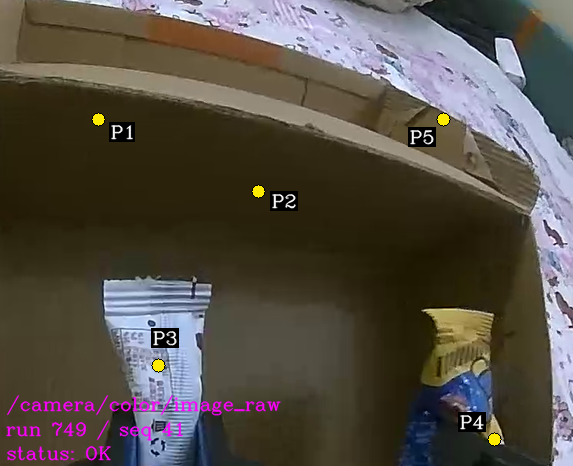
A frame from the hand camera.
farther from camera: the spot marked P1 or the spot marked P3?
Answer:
spot marked P1
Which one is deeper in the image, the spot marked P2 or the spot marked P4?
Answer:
spot marked P2
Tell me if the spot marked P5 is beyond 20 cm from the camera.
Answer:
yes
